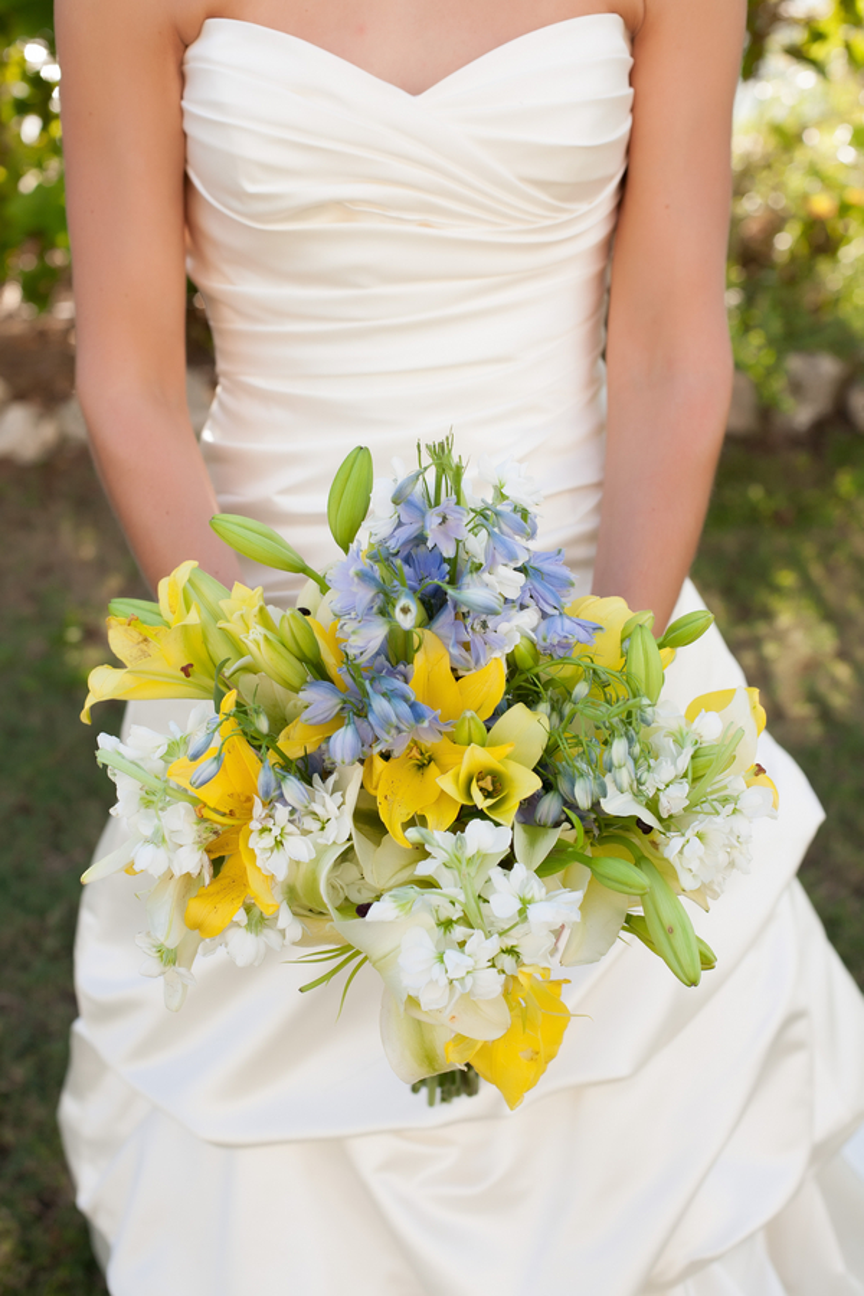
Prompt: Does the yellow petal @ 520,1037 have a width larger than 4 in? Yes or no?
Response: No.

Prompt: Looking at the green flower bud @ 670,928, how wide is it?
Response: About 1 in.

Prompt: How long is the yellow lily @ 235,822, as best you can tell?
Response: About 5 in.

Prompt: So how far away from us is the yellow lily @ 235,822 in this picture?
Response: About 34 in.

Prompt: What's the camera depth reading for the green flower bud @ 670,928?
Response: About 34 in.

